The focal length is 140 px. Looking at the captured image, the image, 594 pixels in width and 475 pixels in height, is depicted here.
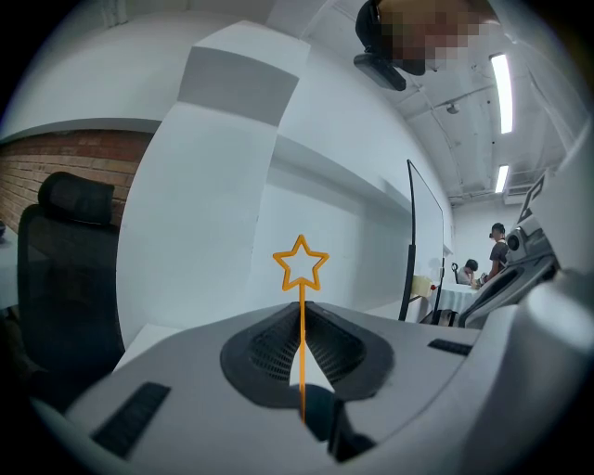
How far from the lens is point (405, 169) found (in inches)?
40.79

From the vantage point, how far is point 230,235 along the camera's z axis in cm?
36.8

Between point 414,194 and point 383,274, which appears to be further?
point 383,274

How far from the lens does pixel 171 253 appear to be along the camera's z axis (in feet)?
0.96

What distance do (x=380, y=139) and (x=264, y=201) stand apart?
3.345ft

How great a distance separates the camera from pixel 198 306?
0.32 meters

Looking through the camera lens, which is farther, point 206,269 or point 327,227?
point 327,227

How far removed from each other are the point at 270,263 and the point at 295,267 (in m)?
0.12

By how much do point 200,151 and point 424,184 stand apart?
4.627ft

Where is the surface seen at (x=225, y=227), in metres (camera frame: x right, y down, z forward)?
(-0.201, -0.024, 0.363)

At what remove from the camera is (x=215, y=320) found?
335 mm

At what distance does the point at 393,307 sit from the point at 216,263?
59.54 inches

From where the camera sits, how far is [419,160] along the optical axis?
4.448 ft

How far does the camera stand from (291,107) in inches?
19.91

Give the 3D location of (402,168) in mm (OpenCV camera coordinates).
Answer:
(920, -603, 1004)

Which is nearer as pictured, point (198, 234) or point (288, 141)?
point (198, 234)

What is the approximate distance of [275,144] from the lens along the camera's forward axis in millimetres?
529
